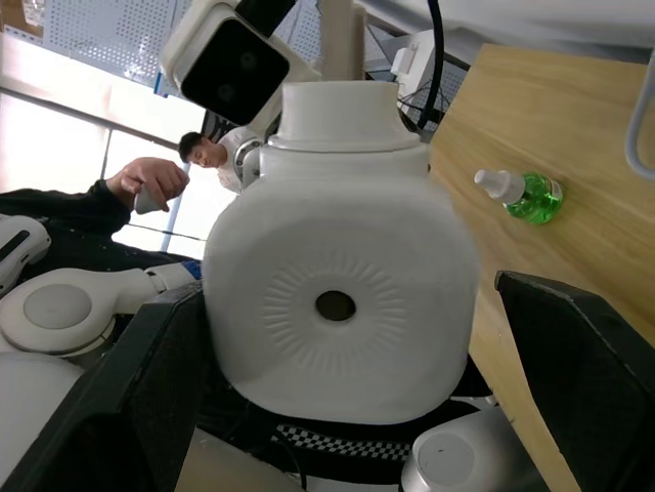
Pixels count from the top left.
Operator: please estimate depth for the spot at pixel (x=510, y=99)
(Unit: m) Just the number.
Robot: 0.442
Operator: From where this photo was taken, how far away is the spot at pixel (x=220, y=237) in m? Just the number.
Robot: 0.079
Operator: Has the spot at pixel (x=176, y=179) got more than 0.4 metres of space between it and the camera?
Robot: Yes.
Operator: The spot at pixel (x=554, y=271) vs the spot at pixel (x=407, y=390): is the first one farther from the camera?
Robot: Yes.
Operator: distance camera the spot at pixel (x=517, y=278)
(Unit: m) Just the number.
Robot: 0.093
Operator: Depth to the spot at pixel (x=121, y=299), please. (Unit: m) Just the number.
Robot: 0.293
